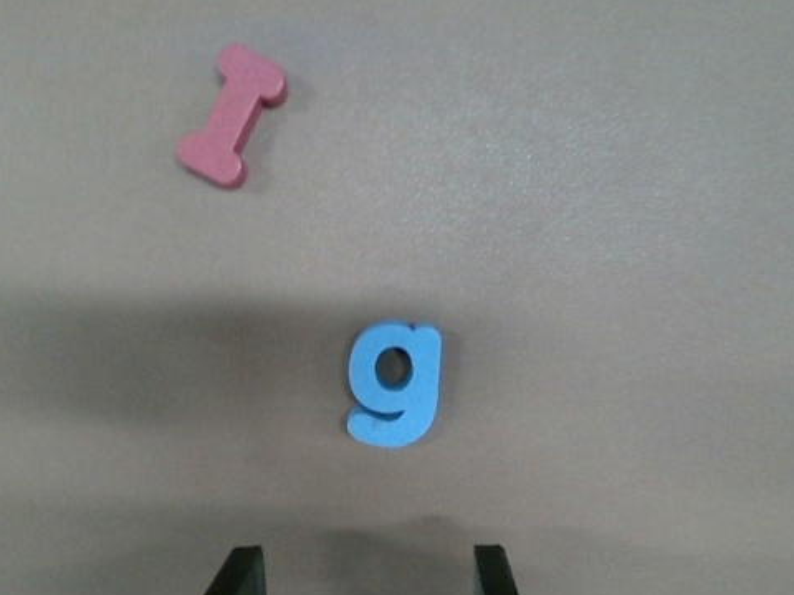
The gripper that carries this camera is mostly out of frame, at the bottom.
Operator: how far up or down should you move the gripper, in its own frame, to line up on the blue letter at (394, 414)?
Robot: 4.0 centimetres up
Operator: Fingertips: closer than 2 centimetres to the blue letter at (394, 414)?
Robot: no
